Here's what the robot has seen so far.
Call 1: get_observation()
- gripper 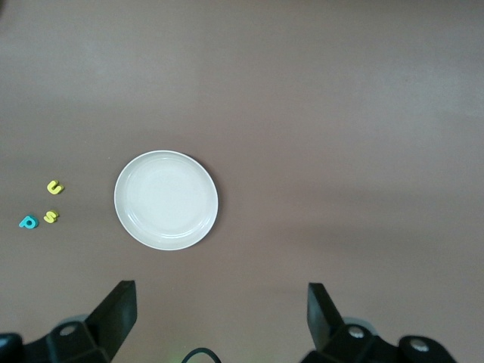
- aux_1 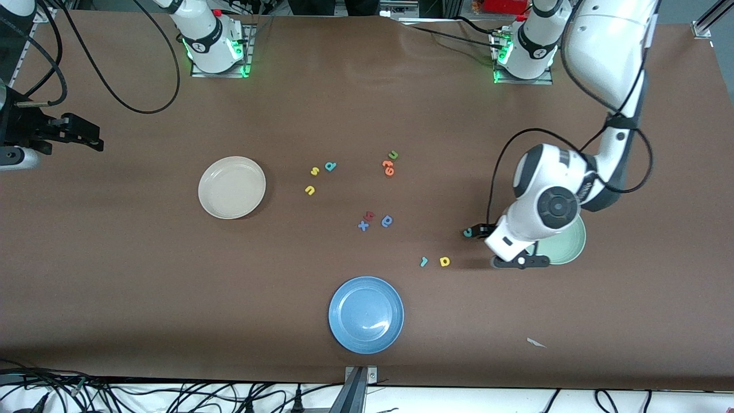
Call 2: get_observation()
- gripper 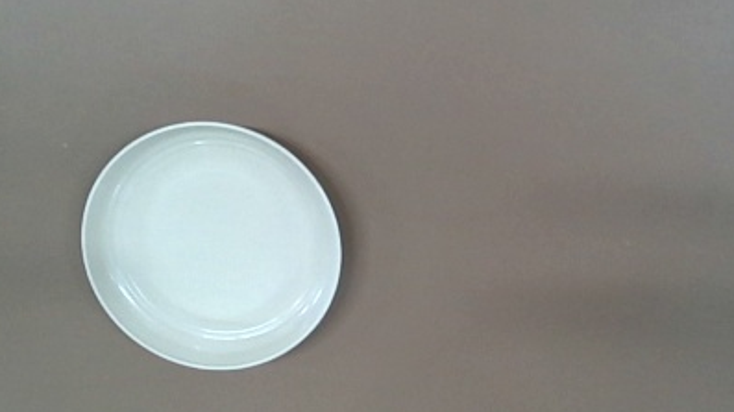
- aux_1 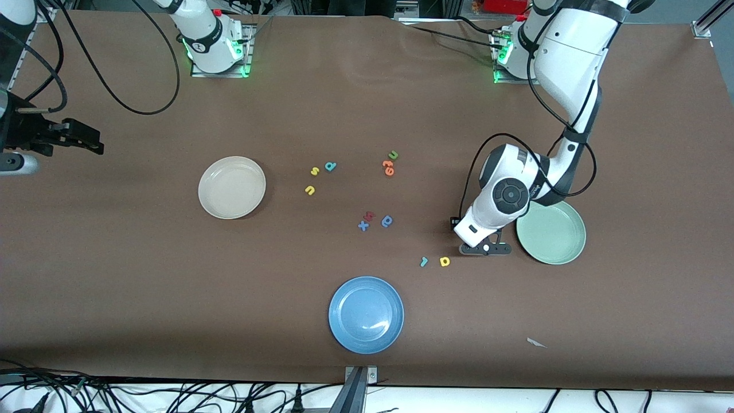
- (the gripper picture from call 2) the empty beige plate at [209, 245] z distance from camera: 566 mm
